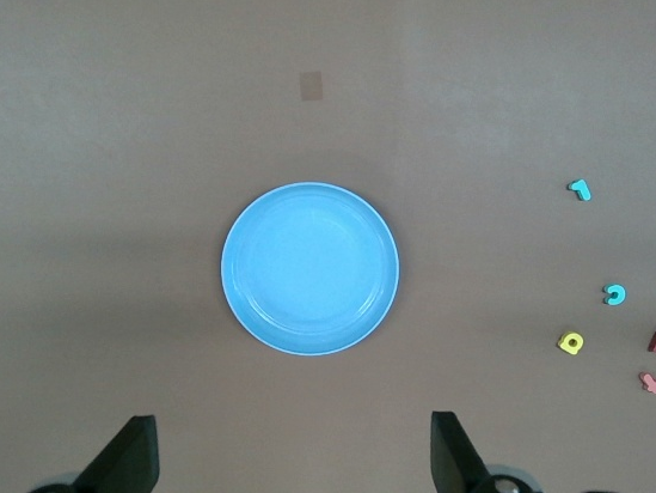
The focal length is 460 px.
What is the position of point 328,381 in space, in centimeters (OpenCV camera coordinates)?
(0.0, 16.4, 56.5)

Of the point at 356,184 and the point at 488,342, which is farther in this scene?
the point at 488,342

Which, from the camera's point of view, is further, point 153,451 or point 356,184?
point 356,184

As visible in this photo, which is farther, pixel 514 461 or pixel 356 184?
pixel 514 461

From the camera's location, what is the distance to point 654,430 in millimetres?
591

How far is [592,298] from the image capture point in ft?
1.833

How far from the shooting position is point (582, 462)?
23.41 inches

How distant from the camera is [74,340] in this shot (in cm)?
54.7

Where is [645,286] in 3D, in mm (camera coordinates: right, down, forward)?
(386, 49, 558)

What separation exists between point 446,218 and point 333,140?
0.515ft

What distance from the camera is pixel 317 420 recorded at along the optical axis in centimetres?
57.3

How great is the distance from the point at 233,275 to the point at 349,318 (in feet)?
0.470

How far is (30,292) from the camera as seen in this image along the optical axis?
53.6 centimetres

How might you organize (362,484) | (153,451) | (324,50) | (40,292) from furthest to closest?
1. (362,484)
2. (40,292)
3. (324,50)
4. (153,451)

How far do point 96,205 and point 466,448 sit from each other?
0.509 m

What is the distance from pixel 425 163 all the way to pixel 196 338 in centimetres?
33.7

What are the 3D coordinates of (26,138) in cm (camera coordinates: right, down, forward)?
(-33.3, -12.0, 50.7)

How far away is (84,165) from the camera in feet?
1.686

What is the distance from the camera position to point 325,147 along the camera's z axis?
520mm

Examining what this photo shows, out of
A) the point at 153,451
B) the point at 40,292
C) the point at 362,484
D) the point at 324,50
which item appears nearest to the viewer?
the point at 153,451

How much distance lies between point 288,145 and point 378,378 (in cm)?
29.8

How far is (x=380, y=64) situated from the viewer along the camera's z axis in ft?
1.662

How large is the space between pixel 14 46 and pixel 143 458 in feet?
1.735
